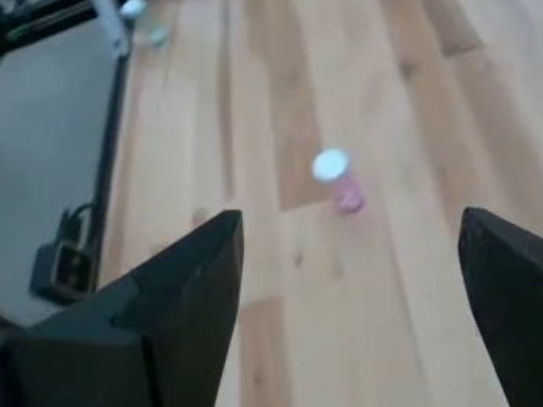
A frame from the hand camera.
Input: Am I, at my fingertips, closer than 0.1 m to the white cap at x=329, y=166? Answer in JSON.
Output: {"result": false}
